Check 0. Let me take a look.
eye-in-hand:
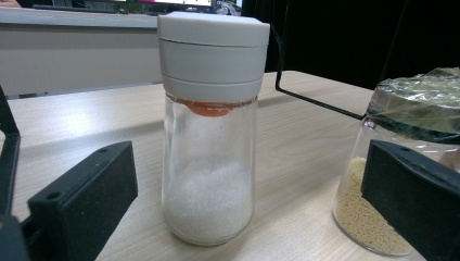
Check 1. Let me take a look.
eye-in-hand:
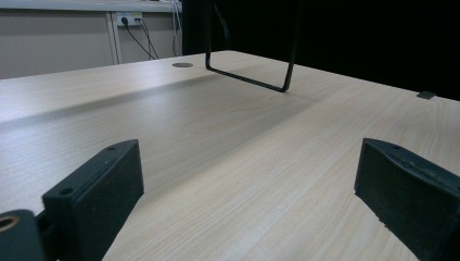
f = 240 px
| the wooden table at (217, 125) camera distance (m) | 0.291 |
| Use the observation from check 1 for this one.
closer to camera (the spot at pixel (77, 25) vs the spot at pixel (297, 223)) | spot at pixel (297, 223) |
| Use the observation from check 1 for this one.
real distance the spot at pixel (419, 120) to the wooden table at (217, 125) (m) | 0.299 |
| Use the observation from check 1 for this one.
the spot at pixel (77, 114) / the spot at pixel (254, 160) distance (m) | 0.232 |
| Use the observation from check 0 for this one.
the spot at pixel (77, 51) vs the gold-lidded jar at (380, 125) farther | spot at pixel (77, 51) |
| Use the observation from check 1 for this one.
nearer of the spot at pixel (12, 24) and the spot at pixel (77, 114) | spot at pixel (77, 114) |
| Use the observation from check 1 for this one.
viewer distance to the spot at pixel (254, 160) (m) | 0.231 |
